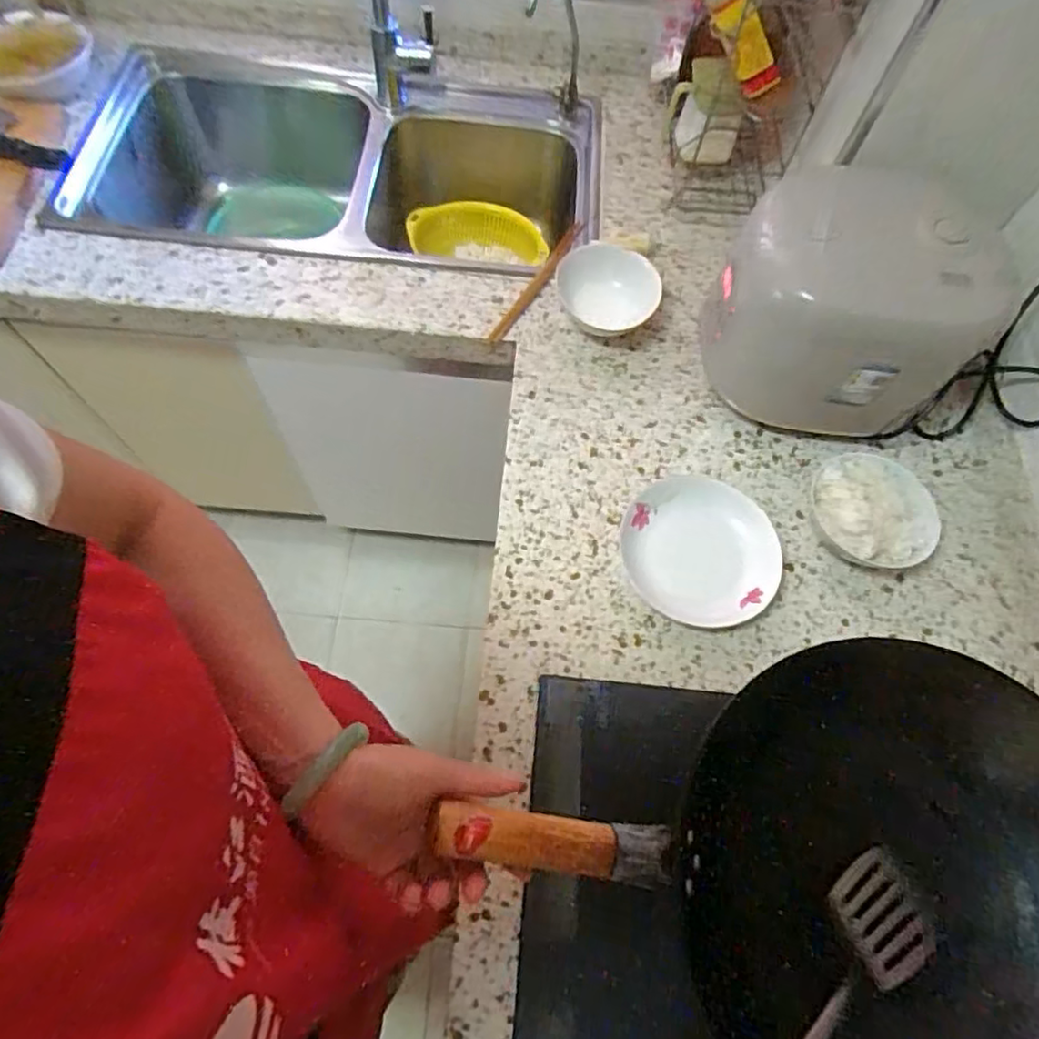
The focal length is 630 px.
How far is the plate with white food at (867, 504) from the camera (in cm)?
68.8
